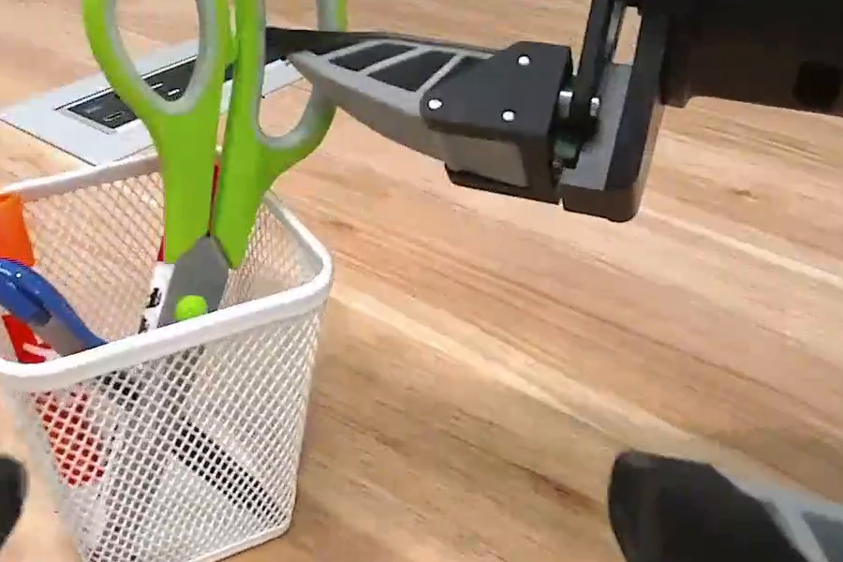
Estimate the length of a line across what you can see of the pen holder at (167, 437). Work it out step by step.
True size: about 13.6 cm
Opposite edges: (98, 168), (248, 546)
Apparent size = sqrt((248 - 98)^2 + (546 - 168)^2) = 407 px
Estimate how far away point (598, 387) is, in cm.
36.8
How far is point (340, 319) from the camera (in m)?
0.409
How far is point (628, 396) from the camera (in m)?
0.362
